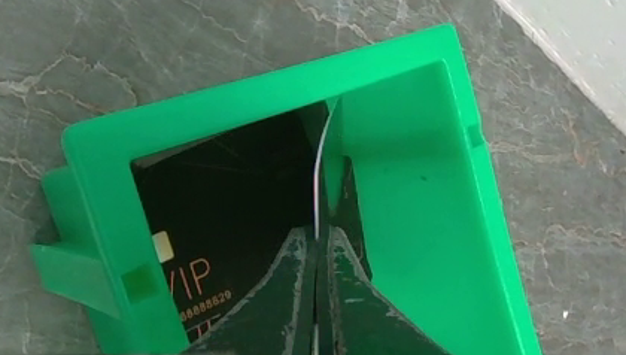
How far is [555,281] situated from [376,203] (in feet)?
0.538

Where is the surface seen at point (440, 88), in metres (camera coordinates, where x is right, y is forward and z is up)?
(0.038, 0.190, 0.026)

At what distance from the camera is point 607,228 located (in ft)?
1.238

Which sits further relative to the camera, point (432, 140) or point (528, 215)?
point (528, 215)

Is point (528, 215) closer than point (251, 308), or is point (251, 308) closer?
point (251, 308)

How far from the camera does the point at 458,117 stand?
7.47 inches

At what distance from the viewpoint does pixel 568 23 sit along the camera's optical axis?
0.332m

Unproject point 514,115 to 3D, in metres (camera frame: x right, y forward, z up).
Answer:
(0.105, 0.331, 0.032)

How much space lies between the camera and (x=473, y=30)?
0.315m

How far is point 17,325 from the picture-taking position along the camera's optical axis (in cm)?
19.1

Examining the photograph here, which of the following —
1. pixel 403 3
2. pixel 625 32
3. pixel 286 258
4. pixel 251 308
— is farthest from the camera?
pixel 625 32

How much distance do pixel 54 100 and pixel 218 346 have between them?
5.59 inches

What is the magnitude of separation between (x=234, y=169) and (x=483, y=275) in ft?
0.280

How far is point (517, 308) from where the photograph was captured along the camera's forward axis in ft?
0.664

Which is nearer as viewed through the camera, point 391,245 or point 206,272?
point 206,272

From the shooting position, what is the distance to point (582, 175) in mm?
365

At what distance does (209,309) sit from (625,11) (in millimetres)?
248

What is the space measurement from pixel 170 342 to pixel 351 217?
0.104 metres

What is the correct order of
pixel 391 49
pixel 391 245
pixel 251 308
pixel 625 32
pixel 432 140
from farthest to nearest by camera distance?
pixel 625 32 > pixel 391 245 > pixel 432 140 > pixel 391 49 > pixel 251 308

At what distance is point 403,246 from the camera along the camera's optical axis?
0.748 ft

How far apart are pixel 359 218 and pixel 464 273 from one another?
44mm

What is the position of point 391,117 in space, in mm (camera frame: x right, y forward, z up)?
(26, 210, 20)

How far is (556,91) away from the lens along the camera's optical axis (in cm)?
35.4
